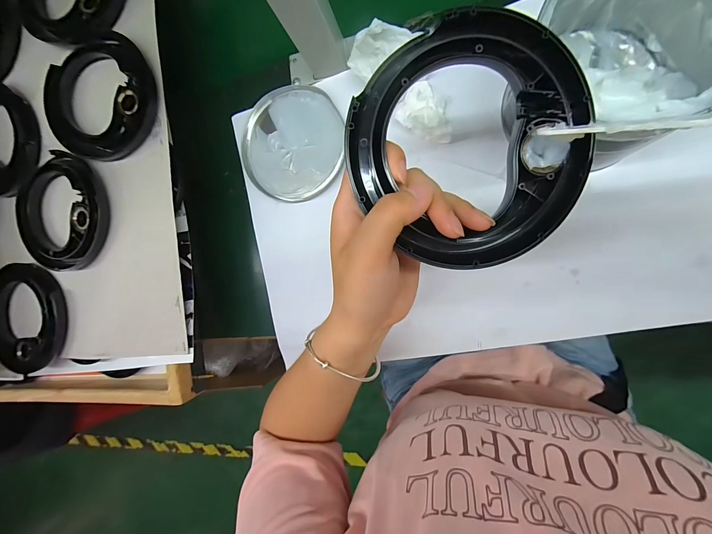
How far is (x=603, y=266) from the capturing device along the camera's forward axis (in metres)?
0.285

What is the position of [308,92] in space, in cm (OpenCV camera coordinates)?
(-5.6, -20.2, 34.6)

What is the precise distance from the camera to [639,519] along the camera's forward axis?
16.6 centimetres

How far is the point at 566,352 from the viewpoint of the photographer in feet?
1.306

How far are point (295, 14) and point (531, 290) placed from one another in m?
0.332

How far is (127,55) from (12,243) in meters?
0.326

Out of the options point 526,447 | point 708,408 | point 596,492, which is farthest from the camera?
point 708,408

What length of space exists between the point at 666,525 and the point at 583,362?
10.32 inches

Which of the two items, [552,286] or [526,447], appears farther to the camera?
[552,286]

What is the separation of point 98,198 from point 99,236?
4.2 centimetres

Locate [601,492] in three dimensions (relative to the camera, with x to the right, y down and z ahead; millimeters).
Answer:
(148, 136, 181)

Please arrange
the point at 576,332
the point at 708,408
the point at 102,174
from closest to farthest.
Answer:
1. the point at 576,332
2. the point at 102,174
3. the point at 708,408

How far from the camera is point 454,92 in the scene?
309mm

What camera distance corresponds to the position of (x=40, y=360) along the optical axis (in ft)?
1.181

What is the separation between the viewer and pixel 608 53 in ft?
0.892

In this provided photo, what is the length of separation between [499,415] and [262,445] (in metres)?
0.206

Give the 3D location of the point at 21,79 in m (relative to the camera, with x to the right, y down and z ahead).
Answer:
(-0.388, -0.217, 0.347)

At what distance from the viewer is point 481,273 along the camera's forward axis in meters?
0.318

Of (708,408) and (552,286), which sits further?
(708,408)

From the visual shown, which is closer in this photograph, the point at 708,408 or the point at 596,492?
the point at 596,492

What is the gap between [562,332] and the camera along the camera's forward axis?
0.931 feet

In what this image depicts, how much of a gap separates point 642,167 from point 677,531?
27.4 cm

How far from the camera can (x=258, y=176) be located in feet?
1.215
